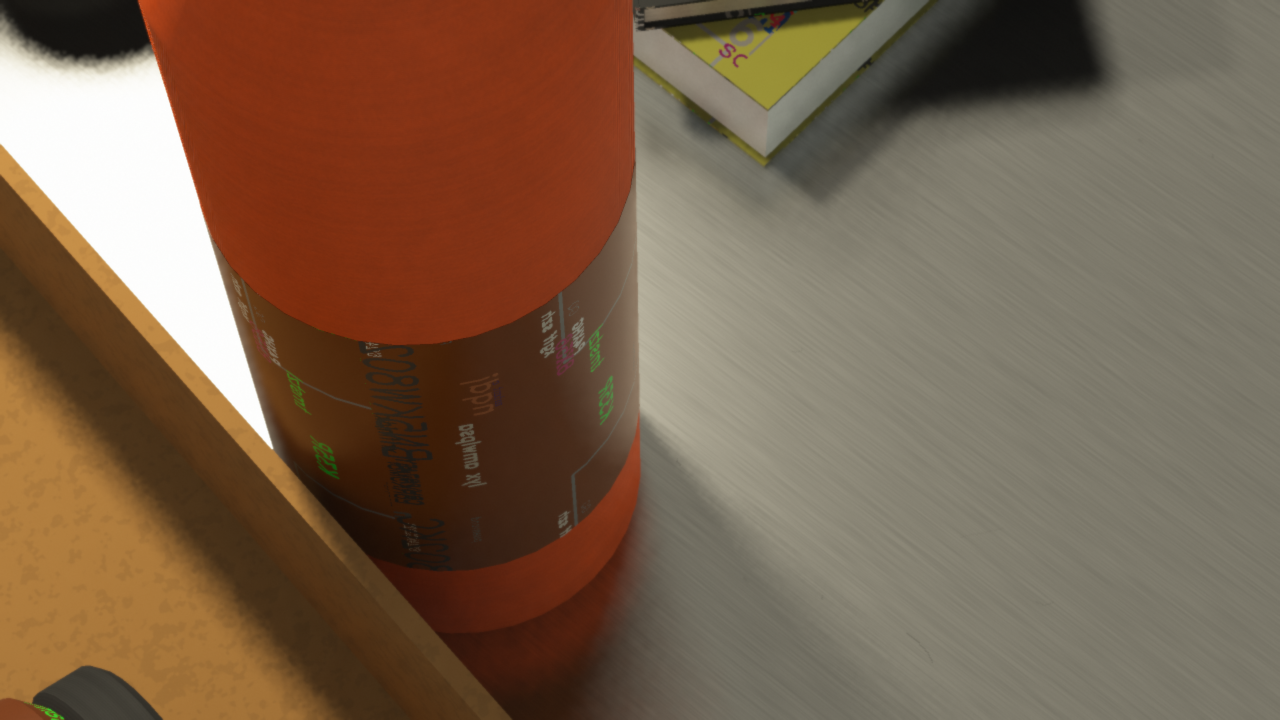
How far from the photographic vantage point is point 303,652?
667 mm

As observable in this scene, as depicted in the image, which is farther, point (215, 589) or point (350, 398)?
point (215, 589)

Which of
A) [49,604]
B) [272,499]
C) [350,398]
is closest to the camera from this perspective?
[350,398]

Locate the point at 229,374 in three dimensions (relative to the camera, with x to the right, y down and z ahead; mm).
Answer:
(-104, 4, 704)

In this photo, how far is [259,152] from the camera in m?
0.48

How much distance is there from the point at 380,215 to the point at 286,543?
6.86 inches

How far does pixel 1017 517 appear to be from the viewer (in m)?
0.69

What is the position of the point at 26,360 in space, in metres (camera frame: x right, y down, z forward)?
(-0.156, 0.000, 0.703)

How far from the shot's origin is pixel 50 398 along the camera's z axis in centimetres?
69.8

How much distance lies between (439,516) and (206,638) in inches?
3.62

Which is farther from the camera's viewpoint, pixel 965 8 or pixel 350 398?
pixel 965 8

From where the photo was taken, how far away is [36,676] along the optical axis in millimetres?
665

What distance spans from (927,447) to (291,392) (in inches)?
7.38

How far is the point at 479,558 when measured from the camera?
0.63m

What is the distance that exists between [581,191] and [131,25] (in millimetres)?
276

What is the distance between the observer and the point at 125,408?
2.285ft

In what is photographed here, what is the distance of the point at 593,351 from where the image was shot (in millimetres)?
575

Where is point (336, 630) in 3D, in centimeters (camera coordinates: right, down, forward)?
(-7.3, 6.5, 66.5)

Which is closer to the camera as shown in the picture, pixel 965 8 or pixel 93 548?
pixel 93 548

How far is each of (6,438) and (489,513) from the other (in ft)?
0.49

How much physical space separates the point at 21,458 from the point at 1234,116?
32.8cm

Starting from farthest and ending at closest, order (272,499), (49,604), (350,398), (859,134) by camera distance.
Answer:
(859,134) → (49,604) → (272,499) → (350,398)

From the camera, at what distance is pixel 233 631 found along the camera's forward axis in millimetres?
670
